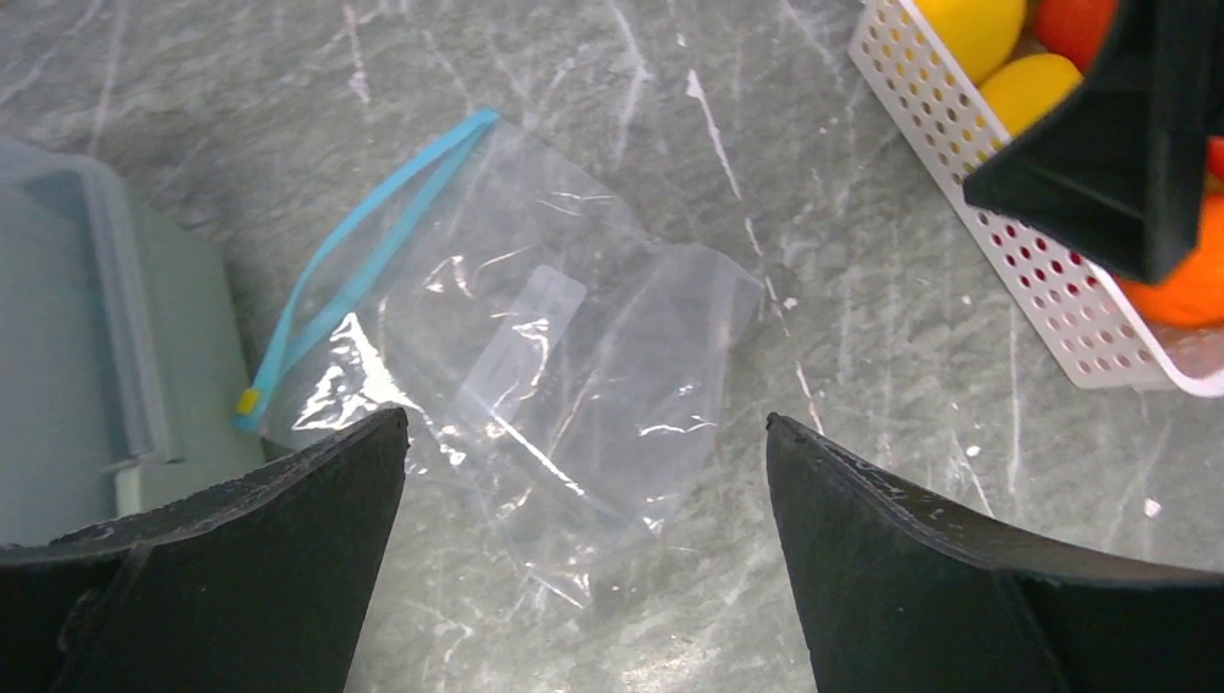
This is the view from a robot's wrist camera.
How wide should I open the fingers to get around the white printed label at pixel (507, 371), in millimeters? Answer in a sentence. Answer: The span of the white printed label at pixel (507, 371) from edge to edge is 39 mm.
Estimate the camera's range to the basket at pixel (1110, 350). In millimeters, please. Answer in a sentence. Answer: The basket at pixel (1110, 350) has a depth from the camera of 329 mm.
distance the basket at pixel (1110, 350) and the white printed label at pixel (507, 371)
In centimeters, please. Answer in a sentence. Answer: The distance of the basket at pixel (1110, 350) from the white printed label at pixel (507, 371) is about 34.2 cm.
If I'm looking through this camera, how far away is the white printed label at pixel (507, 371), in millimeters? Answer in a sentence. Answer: In this image, the depth of the white printed label at pixel (507, 371) is roughly 403 mm.
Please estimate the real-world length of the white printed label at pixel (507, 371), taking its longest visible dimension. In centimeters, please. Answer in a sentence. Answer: Measured along its longest side, the white printed label at pixel (507, 371) is about 11.3 cm.
